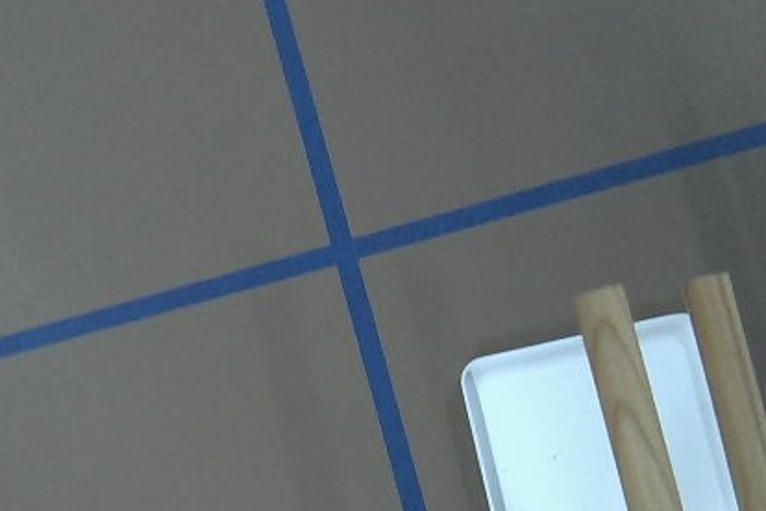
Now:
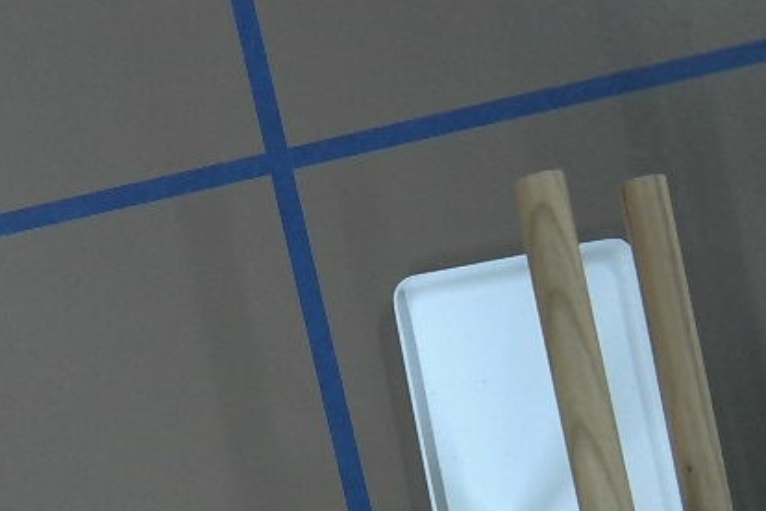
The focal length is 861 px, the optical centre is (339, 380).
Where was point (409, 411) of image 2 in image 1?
[481, 490]
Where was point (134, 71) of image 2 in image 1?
[204, 171]
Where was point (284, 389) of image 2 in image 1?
[357, 472]
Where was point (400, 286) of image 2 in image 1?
[468, 368]
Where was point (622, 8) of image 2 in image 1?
[678, 81]
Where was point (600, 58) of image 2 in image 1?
[658, 132]
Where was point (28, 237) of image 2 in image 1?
[111, 335]
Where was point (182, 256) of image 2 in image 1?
[255, 347]
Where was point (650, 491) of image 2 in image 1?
out of view
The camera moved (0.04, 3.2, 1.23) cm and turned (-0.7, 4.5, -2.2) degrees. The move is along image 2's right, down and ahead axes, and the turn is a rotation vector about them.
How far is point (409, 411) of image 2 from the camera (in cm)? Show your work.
In image 1: (481, 490)
Lens distortion: small
Without the rotation = (481, 490) rotated by (0.7, -4.5, 2.2) degrees = (408, 482)
Disparity in y = 482 − 411 = 71 px
Pixels from centre = 482 − 380 = 102 px
Depth = (focal length × move down − pixels from centre × move ahead) ÷ disparity = (861 × 3.2 − 102 × 1.23) ÷ 71 = (2755.2 − 125.46) ÷ 71 = 2629.74 ÷ 71 = 37.0 cm
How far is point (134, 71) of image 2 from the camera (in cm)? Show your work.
In image 1: (204, 171)
Lens distortion: small
Without the rotation = (204, 171) rotated by (0.7, -4.5, 2.2) degrees = (142, 150)
Disparity in y = 150 − 71 = 79 px
Pixels from centre = 150 − 380 = -230 px
Depth = (focal length × move down − pixels from centre × move ahead) ÷ disparity = (861 × 3.2 − (-230) × 1.23) ÷ 79 = (2755.2 − (-282.9)) ÷ 79 = 3038.1 ÷ 79 = 38.5 cm
